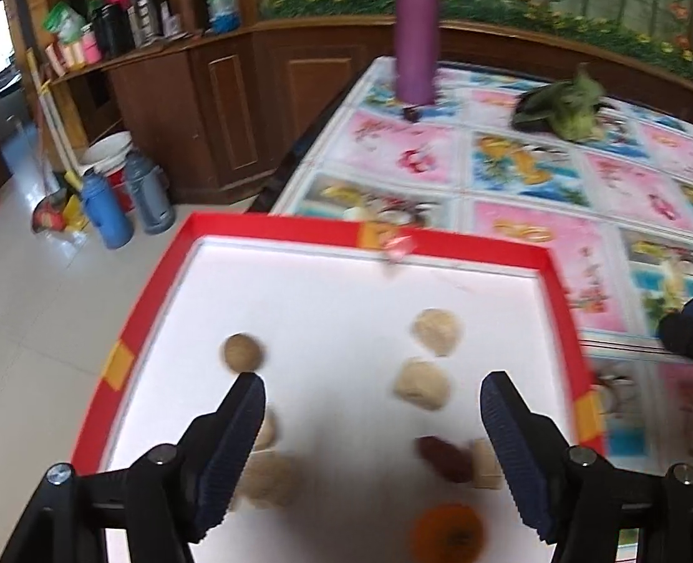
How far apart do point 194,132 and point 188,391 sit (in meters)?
1.396

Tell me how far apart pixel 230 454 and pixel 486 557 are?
13.9 centimetres

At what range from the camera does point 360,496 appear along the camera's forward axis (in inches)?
6.40

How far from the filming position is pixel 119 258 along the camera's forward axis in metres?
1.423

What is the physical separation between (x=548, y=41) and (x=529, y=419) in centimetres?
134.3

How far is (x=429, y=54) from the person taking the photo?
0.426 m

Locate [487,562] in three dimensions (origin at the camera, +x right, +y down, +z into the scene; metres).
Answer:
(0.064, 0.133, 0.136)

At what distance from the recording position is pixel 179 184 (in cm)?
154.1

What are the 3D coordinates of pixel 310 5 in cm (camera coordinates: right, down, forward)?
(-14.3, -96.2, 108.8)

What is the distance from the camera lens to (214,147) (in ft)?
4.577

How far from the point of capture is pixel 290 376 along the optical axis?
0.680ft

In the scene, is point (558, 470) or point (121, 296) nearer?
point (558, 470)

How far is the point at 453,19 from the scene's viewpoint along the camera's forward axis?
1.037 metres

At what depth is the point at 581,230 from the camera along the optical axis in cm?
29.4

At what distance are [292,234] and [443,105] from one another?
1.124 feet

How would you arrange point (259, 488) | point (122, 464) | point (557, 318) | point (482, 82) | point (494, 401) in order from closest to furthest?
point (494, 401) < point (259, 488) < point (122, 464) < point (557, 318) < point (482, 82)

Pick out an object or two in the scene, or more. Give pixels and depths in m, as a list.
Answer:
- red-rimmed white tray [546, 271]: 0.242 m
- dark red date [444, 457]: 0.173 m
- orange fruit [447, 536]: 0.127 m
- purple bottle [416, 33]: 0.404 m
- green leafy vegetable [562, 105]: 0.369 m

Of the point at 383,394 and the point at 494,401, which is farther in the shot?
the point at 383,394
